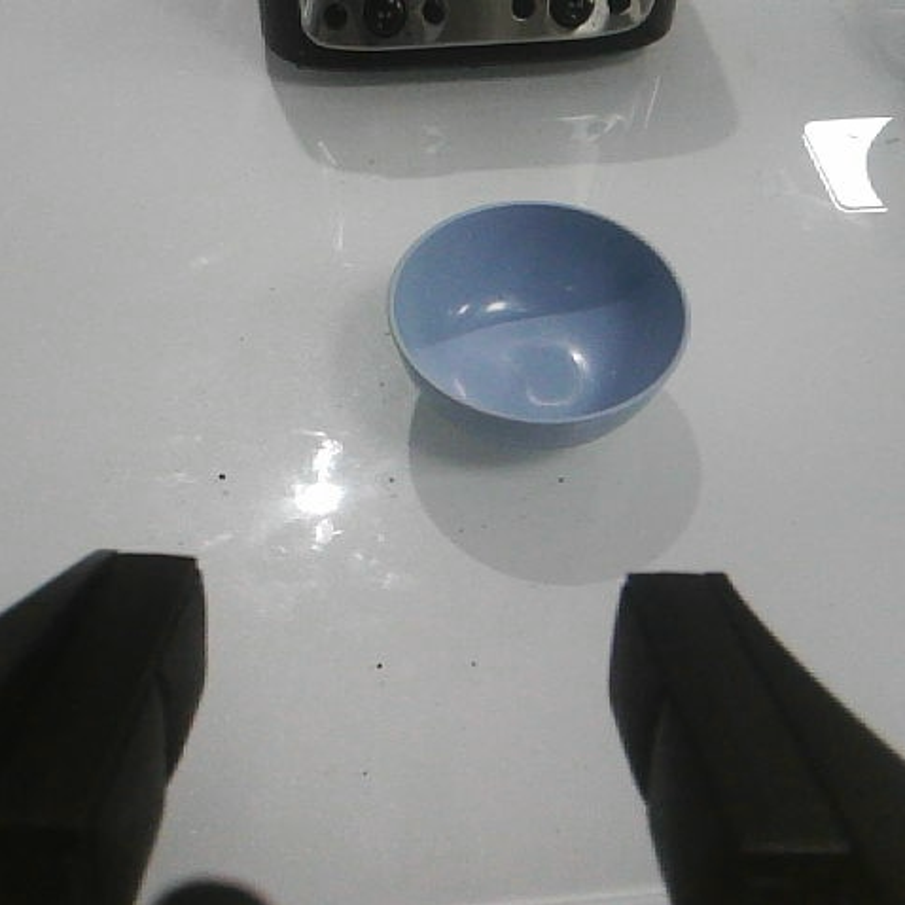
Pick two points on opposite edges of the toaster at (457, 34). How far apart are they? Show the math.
Physical size ≈ 25.3 cm
Opposite edges: (266, 34), (661, 34)
Size in pixels = 661 - 266 = 395 px
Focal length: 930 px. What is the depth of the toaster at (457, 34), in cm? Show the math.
Depth = focal length · physical size / size in pixels = 930 · 25.3 / 395 = 59.6 cm
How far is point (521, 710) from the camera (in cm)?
36.4
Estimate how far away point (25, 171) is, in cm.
56.2
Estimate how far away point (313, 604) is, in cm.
39.1
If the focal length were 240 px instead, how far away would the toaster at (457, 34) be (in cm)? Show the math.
Depth = focal length · physical size / size in pixels = 240 · 25.3 / 395 = 15.4 cm
